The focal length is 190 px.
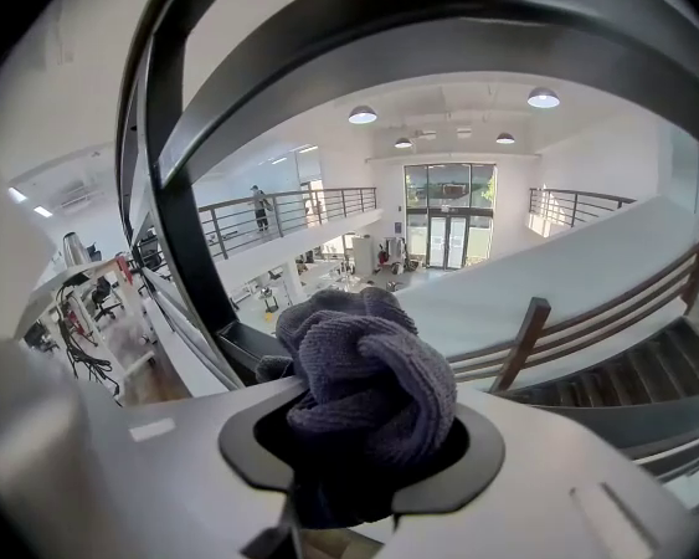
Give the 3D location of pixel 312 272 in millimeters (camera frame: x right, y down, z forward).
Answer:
(-811, -151, 4025)

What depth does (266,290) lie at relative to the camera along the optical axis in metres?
4.91

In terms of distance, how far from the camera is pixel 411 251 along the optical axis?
5859 millimetres

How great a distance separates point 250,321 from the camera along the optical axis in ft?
15.83

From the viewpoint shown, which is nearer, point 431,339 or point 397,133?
point 431,339

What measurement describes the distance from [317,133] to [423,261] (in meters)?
4.66

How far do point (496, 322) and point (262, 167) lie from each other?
18.404 feet

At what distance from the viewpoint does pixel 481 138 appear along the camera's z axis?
126.20 inches

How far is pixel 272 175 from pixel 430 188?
426.6 centimetres

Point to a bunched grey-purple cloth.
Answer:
(368, 380)

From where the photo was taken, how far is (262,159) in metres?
4.11

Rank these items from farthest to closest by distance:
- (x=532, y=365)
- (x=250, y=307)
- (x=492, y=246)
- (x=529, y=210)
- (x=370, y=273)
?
1. (x=370, y=273)
2. (x=250, y=307)
3. (x=492, y=246)
4. (x=529, y=210)
5. (x=532, y=365)

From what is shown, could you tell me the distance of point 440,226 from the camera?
200.84 inches

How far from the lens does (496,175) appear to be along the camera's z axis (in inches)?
143.34

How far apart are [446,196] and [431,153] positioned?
1.28 meters

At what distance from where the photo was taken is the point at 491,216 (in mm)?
4210

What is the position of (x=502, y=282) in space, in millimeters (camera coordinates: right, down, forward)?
(941, 11, 940)

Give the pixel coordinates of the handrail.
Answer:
(467,31)

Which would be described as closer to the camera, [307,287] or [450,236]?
[307,287]
